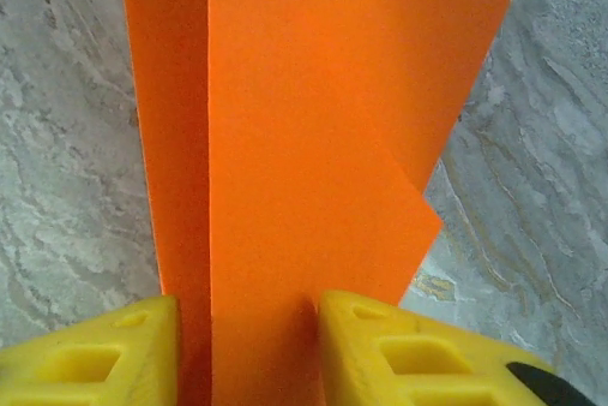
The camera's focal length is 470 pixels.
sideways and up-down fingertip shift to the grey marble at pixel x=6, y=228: 0.050 metres left, then 0.014 metres up.
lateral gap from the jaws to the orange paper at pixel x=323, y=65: 0.015 metres right.
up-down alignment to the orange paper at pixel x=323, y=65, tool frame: 0.045 metres up.
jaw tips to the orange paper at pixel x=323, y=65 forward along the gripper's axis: 0.023 metres.
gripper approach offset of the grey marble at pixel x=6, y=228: 0.010 metres.
